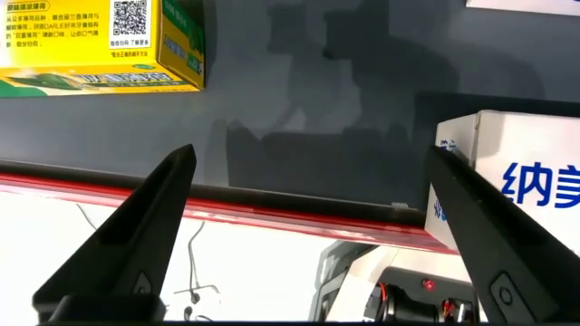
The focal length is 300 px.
I need the depth offset of point (74, 84) relative to the white toothpaste box at (512, 185), please. Roughly is fine.
=> about 4 centimeters
I need the depth offset of point (372, 62) relative to point (95, 46), please. Roughly is fine.
=> about 3 centimeters
I need the depth offset of point (393, 284) relative to point (527, 106), please. Roughly is fine.
=> about 70 centimeters
